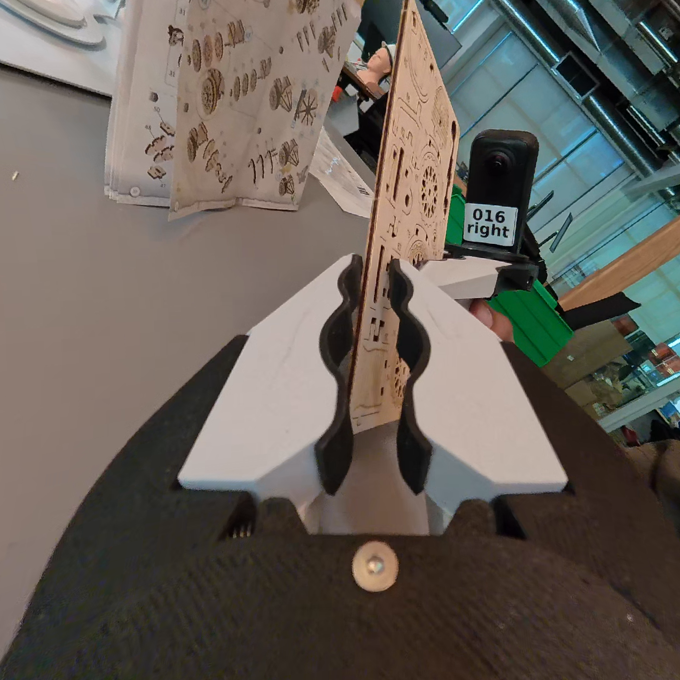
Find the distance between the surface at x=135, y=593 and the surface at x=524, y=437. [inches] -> around 2.5 inches
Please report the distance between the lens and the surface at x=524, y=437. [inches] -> around 2.8 inches
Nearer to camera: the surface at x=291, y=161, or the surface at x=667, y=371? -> the surface at x=291, y=161
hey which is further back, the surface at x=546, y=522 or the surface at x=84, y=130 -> the surface at x=84, y=130
